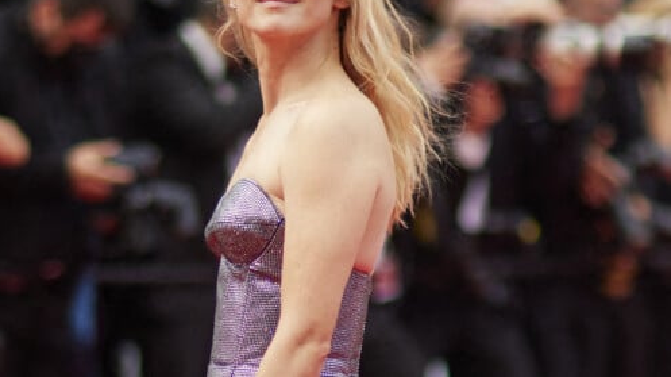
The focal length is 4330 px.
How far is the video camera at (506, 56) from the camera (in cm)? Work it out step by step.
Endpoints: (463, 35), (538, 35)
True size ≈ 24.6 cm
Apparent size = 538 - 463 = 75 px
Depth = focal length * true size / apparent size = 4330 * 24.6 / 75 = 1420.2 cm
